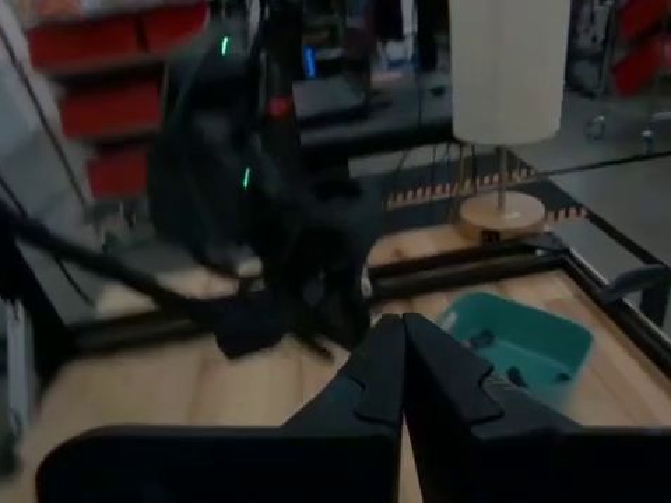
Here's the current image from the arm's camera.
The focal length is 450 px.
Which of point x=527, y=44 and point x=65, y=120 is the camera farther from? -> Point x=65, y=120 sits farther back.
From this vantage point, how far off is point x=14, y=119? Use metres. -> Looks like 3.416 m.
Distance from point x=531, y=352 to point x=626, y=275? Use metres. -> It's about 0.163 m.
How far from the camera would you say point x=531, y=352 is? Use metres. -> 0.516 m, roughly.
Depth to point x=626, y=275, please. Use metres. -> The depth is 0.548 m.
Does point x=496, y=351 appear deeper in the image than point x=81, y=154? Yes or no? -> no
